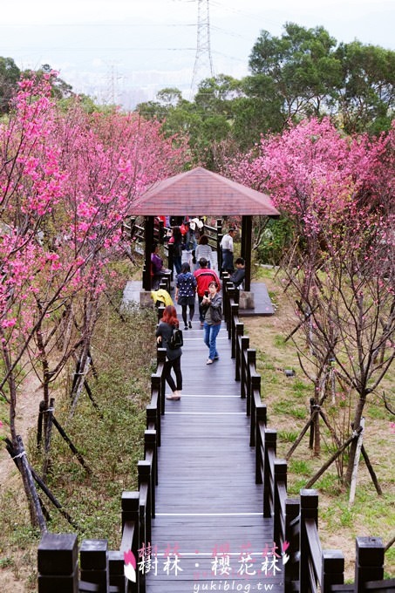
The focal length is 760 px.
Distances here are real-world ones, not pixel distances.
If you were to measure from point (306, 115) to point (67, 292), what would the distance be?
74.4ft

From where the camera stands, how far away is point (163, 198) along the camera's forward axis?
1658cm

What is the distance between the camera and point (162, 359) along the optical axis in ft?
33.5

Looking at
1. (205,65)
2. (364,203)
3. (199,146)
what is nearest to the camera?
(364,203)

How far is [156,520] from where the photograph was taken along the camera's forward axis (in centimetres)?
750

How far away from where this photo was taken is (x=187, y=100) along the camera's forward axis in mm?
46750

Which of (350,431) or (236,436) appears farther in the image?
(350,431)

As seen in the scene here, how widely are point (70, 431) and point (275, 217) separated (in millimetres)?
8326

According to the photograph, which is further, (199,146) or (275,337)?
(199,146)

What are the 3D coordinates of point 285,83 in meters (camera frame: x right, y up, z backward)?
(3.77, 9.13, -32.69)

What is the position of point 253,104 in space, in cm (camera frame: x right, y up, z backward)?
(234, 806, -3198)

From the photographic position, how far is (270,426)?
43.6 ft

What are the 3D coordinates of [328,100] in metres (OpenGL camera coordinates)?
(5.66, 8.47, -33.03)

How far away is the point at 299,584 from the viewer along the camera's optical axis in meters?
5.83

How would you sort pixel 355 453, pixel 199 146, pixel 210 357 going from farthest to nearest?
pixel 199 146 > pixel 210 357 > pixel 355 453

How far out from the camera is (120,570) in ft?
15.8

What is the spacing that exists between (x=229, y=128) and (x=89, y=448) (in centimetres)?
2399

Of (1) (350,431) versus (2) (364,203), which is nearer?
(1) (350,431)

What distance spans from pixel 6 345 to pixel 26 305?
3095 mm

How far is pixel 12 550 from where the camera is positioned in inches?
354

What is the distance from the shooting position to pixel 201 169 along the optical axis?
1756 centimetres

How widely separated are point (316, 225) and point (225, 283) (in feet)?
12.0

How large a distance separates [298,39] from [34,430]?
2574cm
